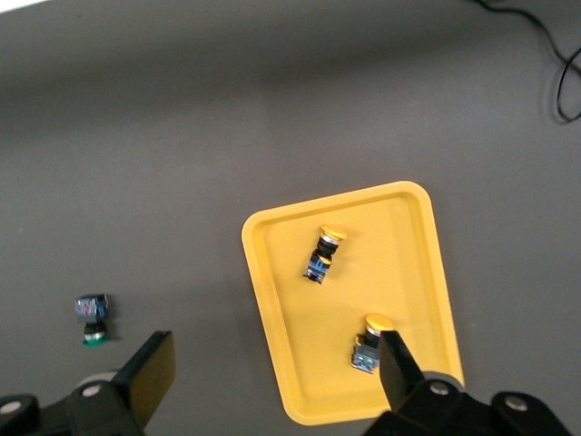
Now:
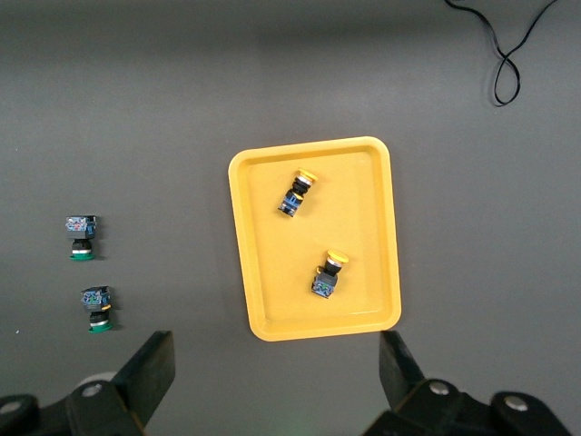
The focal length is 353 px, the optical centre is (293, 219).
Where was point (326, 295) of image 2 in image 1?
[369, 370]
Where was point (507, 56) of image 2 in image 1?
[570, 61]
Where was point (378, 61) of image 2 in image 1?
[404, 88]
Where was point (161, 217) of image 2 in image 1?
[174, 290]
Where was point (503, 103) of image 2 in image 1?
[569, 118]
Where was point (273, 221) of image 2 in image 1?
[299, 287]
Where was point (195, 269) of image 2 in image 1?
[217, 345]
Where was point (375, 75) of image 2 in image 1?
[403, 106]
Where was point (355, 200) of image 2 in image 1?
[393, 254]
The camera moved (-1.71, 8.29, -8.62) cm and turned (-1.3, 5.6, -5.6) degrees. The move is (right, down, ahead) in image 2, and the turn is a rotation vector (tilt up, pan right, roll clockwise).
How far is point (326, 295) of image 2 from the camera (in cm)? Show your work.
Match in image 1: (369, 370)
Lens distortion: small
Corrected for the turn = (369, 370) rotated by (1.3, -5.6, 5.6) degrees = (319, 363)
Shift in y = 363 − 295 = 68 px
Pixels from centre = 363 − 219 = 144 px
Depth = (focal length × move down − pixels from centre × move ahead) ÷ shift = (353 × 8.29 − 144 × (-8.62)) ÷ 68 = (2926.37 − (-1241.28)) ÷ 68 = 4167.65 ÷ 68 = 61.3 cm
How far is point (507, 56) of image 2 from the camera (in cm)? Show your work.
Match in image 1: (570, 61)
Lens distortion: small
Corrected for the turn = (570, 61) rotated by (1.3, -5.6, 5.6) degrees = (533, 87)
Shift in y = 87 − 56 = 31 px
Pixels from centre = 87 − 219 = -132 px
Depth = (focal length × move down − pixels from centre × move ahead) ÷ shift = (353 × 8.29 − (-132) × (-8.62)) ÷ 31 = (2926.37 − 1137.84) ÷ 31 = 1788.53 ÷ 31 = 57.7 cm
